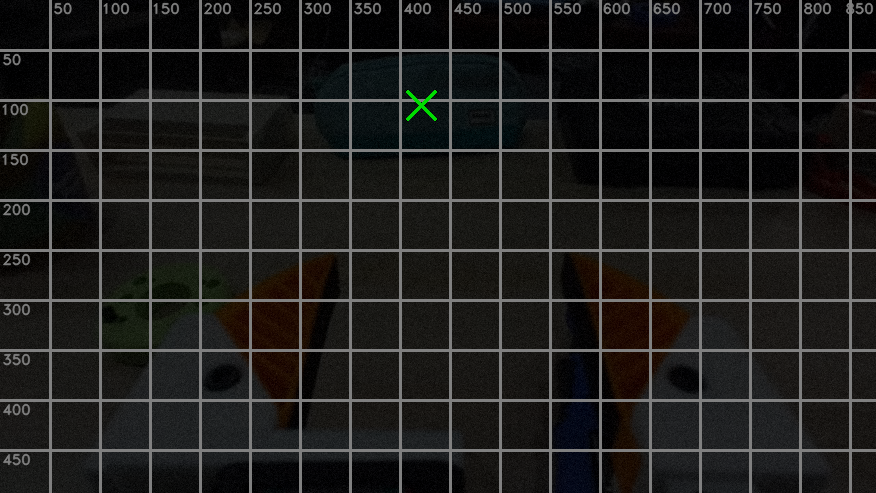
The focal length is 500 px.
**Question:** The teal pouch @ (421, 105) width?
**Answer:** Approx. 10.8 cm.

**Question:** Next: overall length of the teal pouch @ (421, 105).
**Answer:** Approx. 23.6 cm.

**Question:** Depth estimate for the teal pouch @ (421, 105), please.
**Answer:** Approx. 54.5 cm.

